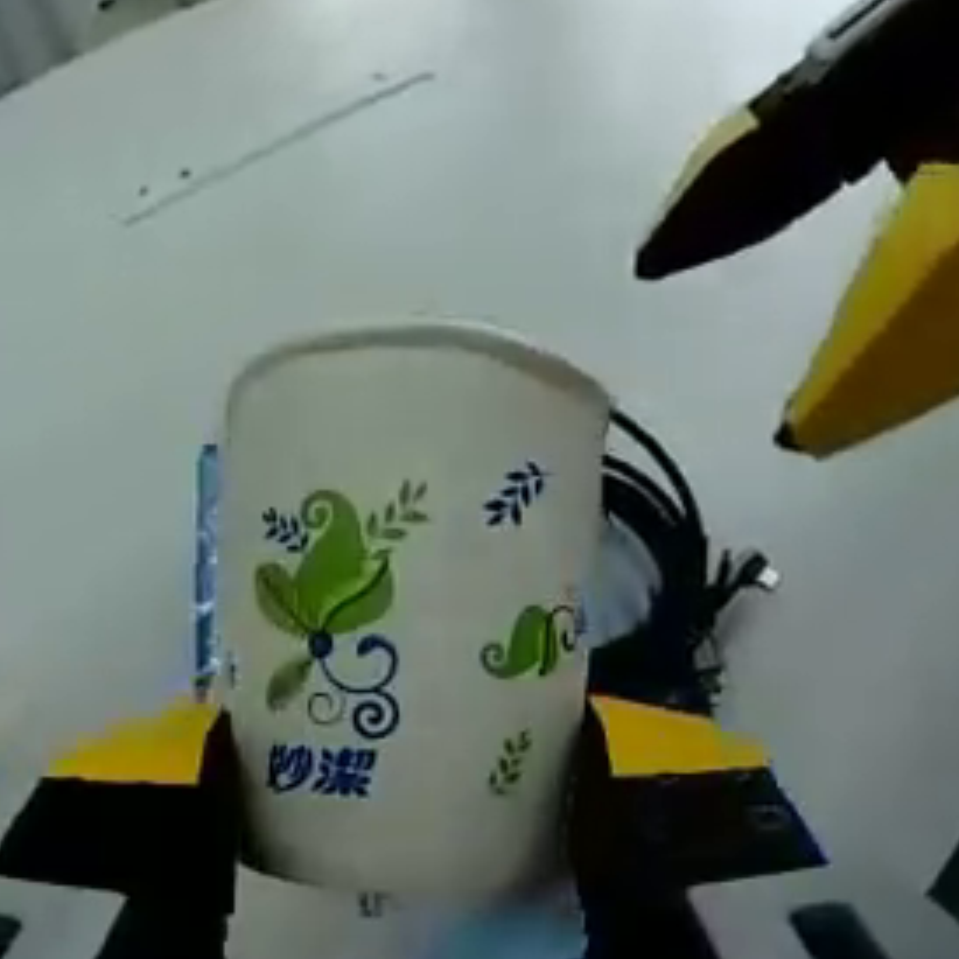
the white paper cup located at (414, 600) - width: 5.6 centimeters.
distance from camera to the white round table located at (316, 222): 44.7 centimeters.
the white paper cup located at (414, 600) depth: 9.5 centimeters.
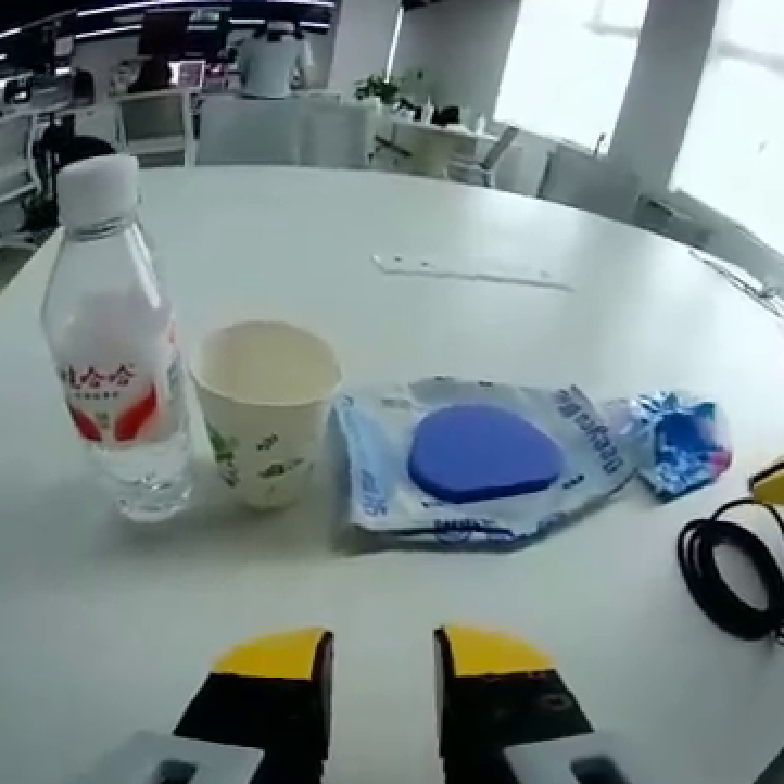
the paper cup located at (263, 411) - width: 5.9 centimeters.
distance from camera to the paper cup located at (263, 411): 18.6 centimeters.
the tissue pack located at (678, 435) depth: 34.6 centimeters.
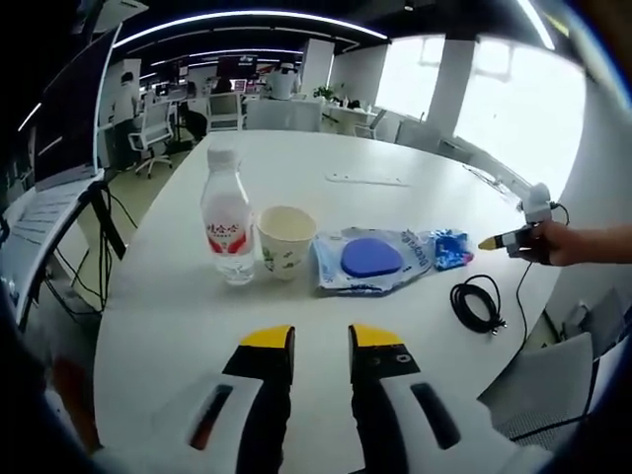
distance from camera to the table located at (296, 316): 24.0 centimeters.
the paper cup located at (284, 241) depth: 22.7 centimeters.
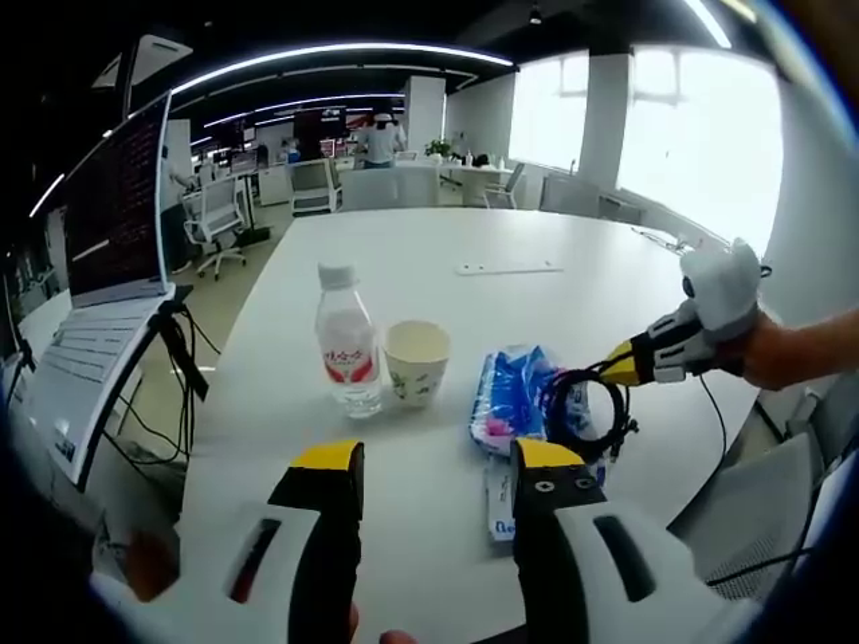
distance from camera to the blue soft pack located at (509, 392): 30.2 centimeters.
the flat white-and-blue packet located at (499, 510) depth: 20.6 centimeters.
